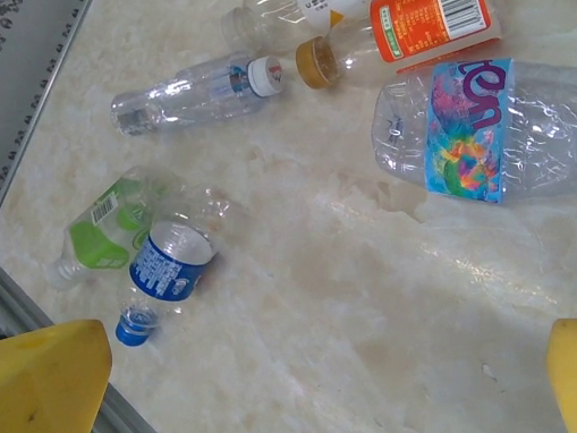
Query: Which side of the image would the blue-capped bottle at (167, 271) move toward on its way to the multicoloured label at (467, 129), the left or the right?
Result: right
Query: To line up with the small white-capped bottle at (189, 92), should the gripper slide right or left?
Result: left
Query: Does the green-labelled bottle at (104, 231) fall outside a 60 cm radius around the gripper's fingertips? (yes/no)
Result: no
